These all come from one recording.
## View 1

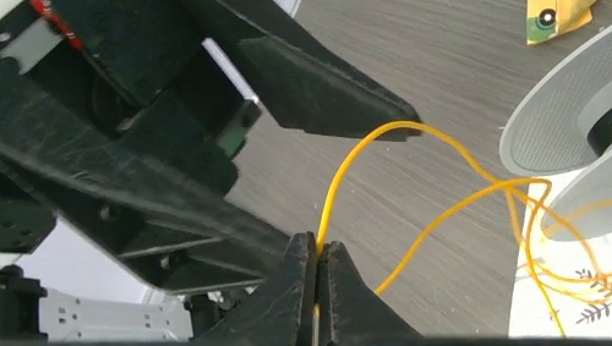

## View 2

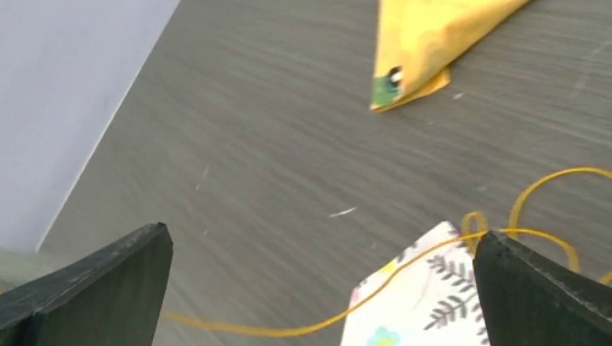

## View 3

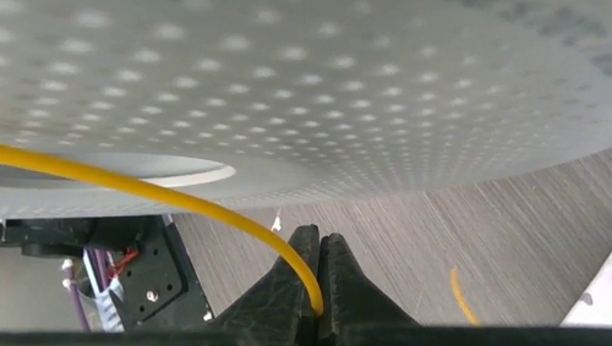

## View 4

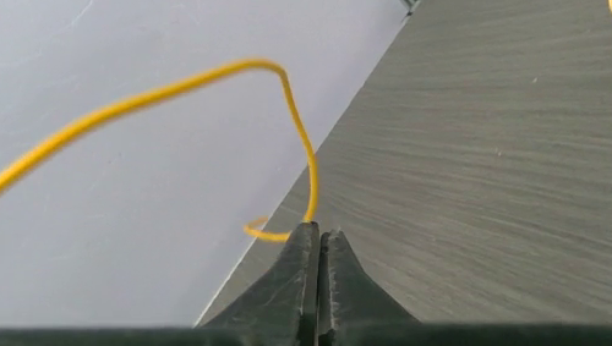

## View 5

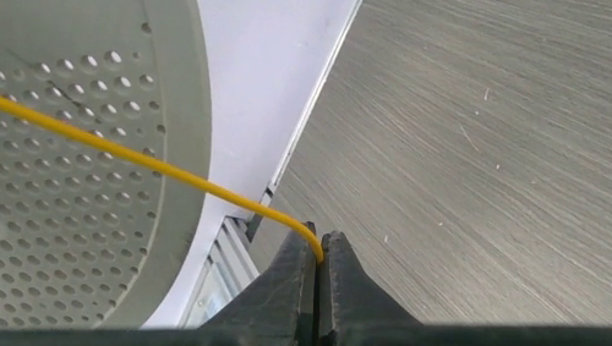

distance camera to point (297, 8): 27.4 inches
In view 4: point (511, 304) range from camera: 12.3 inches
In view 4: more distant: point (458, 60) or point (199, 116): point (199, 116)
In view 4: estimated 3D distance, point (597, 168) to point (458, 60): 9.2 inches
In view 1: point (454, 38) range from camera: 24.1 inches
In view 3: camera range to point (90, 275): 22.8 inches
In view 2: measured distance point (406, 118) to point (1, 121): 22.9 inches
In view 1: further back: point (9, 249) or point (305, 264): point (9, 249)
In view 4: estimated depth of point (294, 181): 28.0 inches
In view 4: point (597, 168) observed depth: 12.7 inches
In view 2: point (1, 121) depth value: 28.5 inches
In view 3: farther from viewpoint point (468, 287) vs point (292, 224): point (292, 224)
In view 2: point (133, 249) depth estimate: 5.0 inches
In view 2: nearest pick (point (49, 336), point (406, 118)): point (49, 336)
